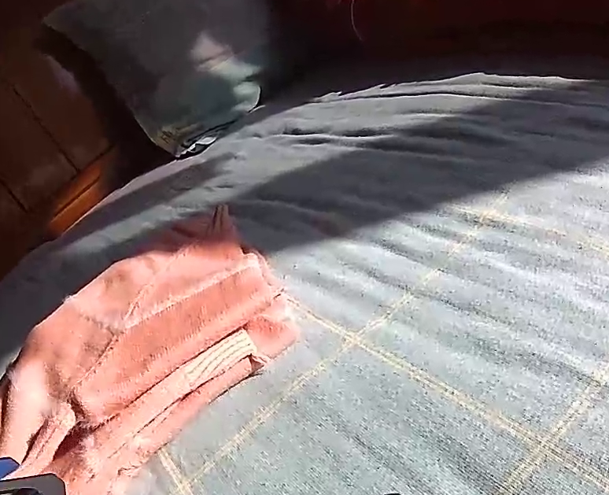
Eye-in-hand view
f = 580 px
The spot at pixel column 113, row 41 lies at roughly 38 inches from the camera.
As far as I can tell, the spot at pixel column 263, row 306 is 16 inches from the camera.
From the lens, the spot at pixel column 217, row 181 is about 31 inches away.
Between the spot at pixel column 80, row 493 and the spot at pixel column 461, row 1, the greater distance from the camera belongs to the spot at pixel column 461, row 1.
The camera sees the spot at pixel column 263, row 353 at a depth of 16 inches.
The spot at pixel column 566, row 70 sits 24 inches from the camera.
